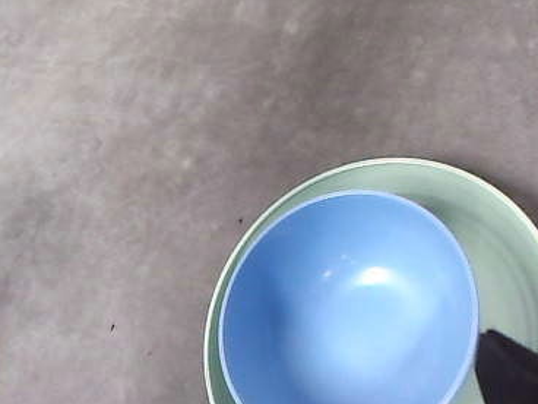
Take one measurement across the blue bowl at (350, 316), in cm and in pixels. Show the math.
Actual size ≈ 13.6 cm
Edges: (220, 324), (477, 324)
Size in the image = 477 − 220 = 257 px
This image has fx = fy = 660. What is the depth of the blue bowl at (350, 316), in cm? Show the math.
Distance from the camera = focal length × actual size / size in the image = 660 × 13.6 / 257 = 34.9 cm
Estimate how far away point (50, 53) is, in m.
0.690
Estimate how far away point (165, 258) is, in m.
0.477
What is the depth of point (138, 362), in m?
0.447
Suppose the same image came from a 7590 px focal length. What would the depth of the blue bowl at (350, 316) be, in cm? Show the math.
Distance from the camera = focal length × actual size / size in the image = 7590 × 13.6 / 257 = 401.6 cm
